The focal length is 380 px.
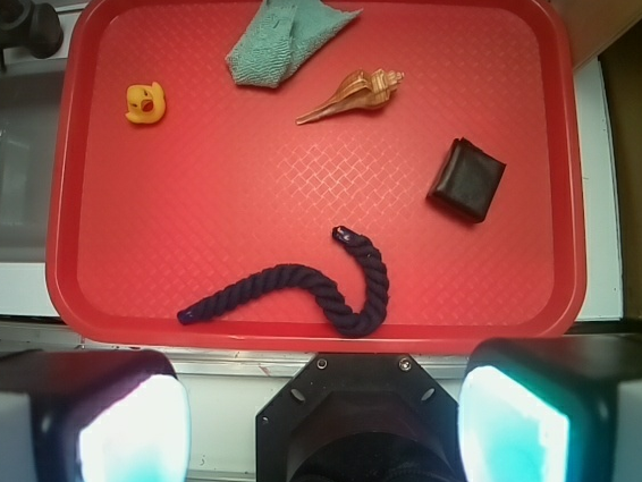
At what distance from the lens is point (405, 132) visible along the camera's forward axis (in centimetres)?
29.7

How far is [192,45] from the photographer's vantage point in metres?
0.305

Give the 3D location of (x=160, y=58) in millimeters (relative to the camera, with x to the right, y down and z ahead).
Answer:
(-136, -155, 304)

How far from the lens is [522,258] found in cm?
28.9

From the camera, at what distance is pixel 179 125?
0.299 m

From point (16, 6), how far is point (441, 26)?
14.17 inches

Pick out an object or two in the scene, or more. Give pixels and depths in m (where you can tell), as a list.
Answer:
- navy rope (306, 278)
- black block (467, 179): 0.278 m

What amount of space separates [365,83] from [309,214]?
10.8 cm

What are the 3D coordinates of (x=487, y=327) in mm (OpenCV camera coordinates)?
(126, 65, 283)

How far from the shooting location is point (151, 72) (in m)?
0.304

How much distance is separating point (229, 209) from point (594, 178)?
29.9 cm

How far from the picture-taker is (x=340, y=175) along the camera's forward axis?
0.294 metres

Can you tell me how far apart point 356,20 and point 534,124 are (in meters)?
0.169

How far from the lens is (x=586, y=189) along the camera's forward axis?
0.980ft

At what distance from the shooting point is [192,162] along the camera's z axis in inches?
11.65
